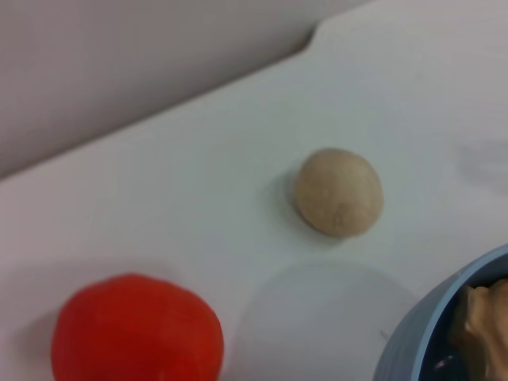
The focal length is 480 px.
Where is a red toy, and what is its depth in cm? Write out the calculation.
Location: (131, 327)
Opposite edges: (56, 327), (220, 327)
Apparent size = 220 − 56 = 164 px
Real size ≈ 7.8 cm
Depth = focal length × real size / apparent size = 480 × 7.8 / 164 = 22.8 cm
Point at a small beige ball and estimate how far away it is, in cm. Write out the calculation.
Location: (339, 198)
Opposite edges: (298, 172), (379, 213)
Apparent size = √((379 − 298)² + (213 − 172)²) = 91 px
Real size ≈ 6.0 cm
Depth = focal length × real size / apparent size = 480 × 6.0 / 91 = 31.6 cm
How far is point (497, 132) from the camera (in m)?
0.436
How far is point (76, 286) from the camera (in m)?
0.286
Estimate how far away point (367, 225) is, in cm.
32.0
